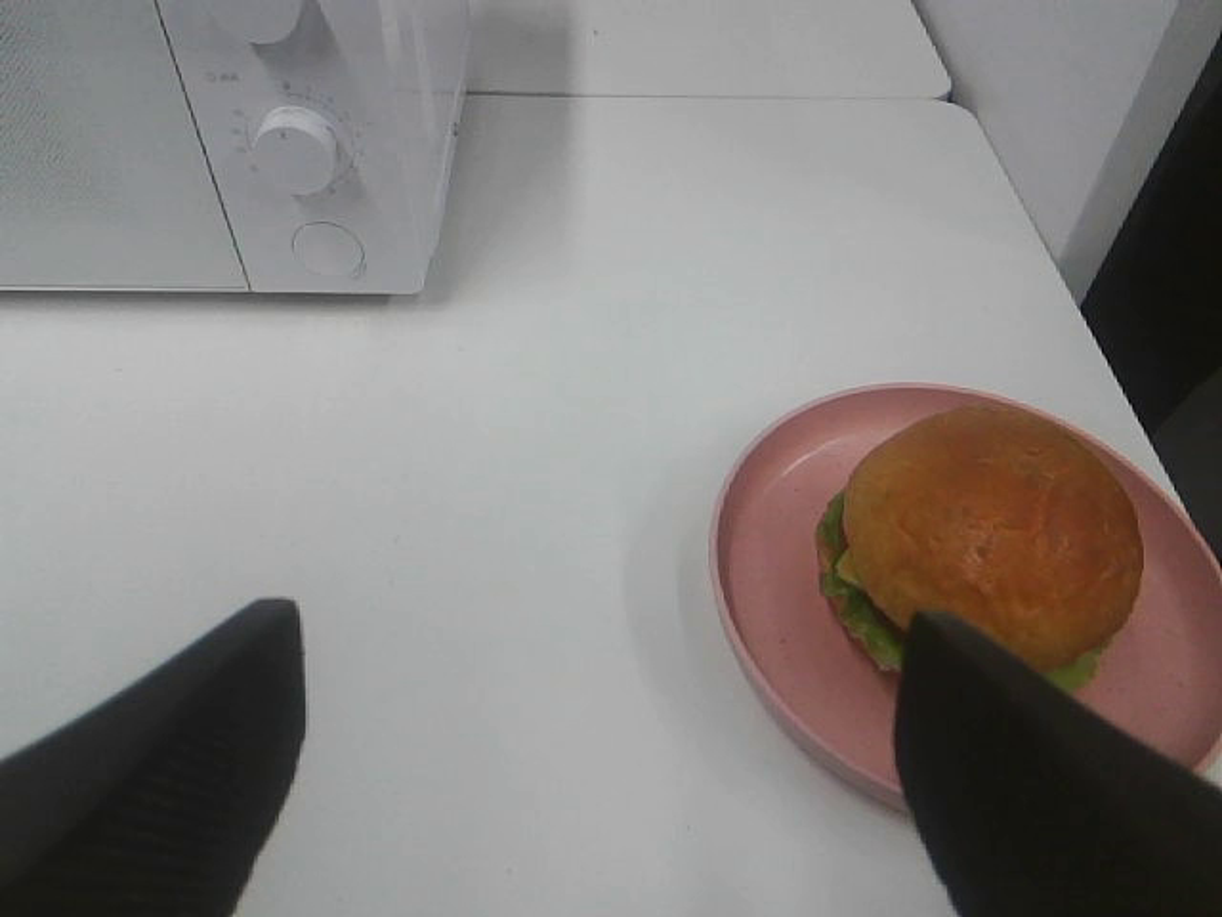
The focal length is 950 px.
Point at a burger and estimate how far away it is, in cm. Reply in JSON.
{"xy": [993, 526], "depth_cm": 31.3}
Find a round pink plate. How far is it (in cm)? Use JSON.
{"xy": [762, 554], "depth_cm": 41.5}
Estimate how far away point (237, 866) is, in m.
0.098
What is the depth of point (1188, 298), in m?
0.555
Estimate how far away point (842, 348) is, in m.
0.504
